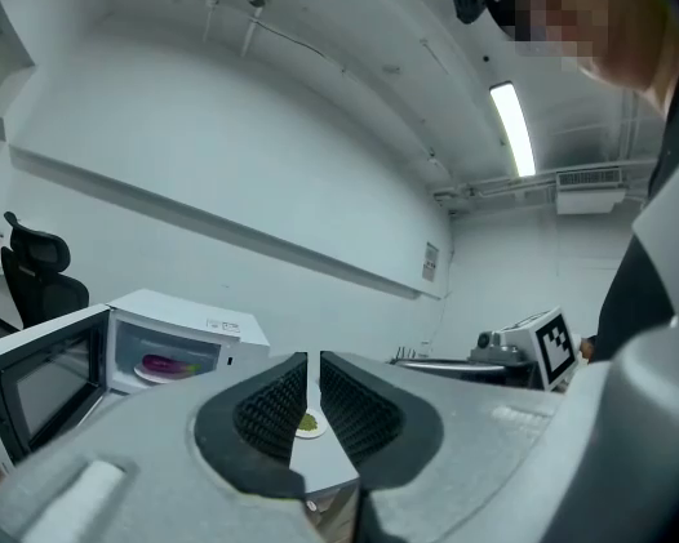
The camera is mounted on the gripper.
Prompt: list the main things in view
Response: microwave, eggplant, plates, office chair, gripper, person, black-and-white marker, ceiling light

Prompt: Which has the larger depth value, the spot at pixel (186,236) or the eggplant at (172,366)?
Response: the spot at pixel (186,236)

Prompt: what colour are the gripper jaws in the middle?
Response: The gripper jaws are black.

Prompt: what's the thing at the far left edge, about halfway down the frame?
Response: black office chair

